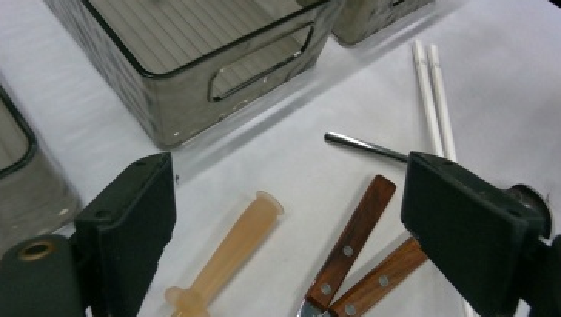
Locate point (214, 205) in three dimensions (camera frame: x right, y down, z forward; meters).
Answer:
(-0.041, 0.029, 0.208)

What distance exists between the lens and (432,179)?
0.088 meters

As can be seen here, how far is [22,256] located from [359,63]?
0.916 ft

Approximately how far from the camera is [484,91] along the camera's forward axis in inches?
12.25

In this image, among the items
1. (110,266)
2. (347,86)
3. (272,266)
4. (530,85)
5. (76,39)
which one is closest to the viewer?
(110,266)

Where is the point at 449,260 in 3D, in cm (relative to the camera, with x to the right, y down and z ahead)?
(4.1, 2.5, 8.4)

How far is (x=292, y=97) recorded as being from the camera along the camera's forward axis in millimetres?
259

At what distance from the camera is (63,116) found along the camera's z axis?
0.692ft

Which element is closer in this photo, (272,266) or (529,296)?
(529,296)

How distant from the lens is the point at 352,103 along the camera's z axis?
0.270 meters

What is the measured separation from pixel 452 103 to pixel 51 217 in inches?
12.02

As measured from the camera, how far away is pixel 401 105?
11.05 inches

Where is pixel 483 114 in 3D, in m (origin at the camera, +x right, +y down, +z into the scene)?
(0.175, -0.038, 0.297)

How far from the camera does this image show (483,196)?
0.244 ft

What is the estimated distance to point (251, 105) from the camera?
0.247 m

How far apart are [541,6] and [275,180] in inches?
15.68

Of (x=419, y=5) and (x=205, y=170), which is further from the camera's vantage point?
(x=419, y=5)

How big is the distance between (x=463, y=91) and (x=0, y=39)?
37.3cm

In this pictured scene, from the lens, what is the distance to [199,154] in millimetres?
221

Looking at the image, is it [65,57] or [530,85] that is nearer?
[65,57]

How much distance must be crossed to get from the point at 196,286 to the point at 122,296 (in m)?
0.115

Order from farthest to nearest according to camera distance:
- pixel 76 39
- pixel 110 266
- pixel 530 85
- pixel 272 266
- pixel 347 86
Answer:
pixel 530 85 → pixel 347 86 → pixel 76 39 → pixel 272 266 → pixel 110 266

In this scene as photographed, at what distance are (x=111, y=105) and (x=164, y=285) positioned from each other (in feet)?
0.410
